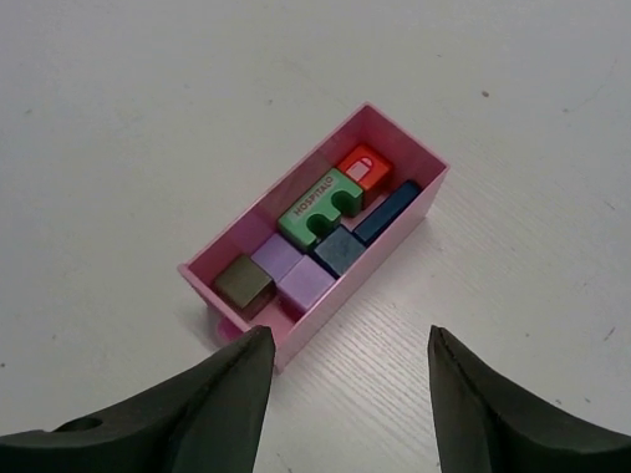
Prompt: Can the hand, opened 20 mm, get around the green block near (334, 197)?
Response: No.

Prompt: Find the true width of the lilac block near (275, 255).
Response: Approximately 27 mm.

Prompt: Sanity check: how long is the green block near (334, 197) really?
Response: Approximately 62 mm.

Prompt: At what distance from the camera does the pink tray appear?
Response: Approximately 344 mm.

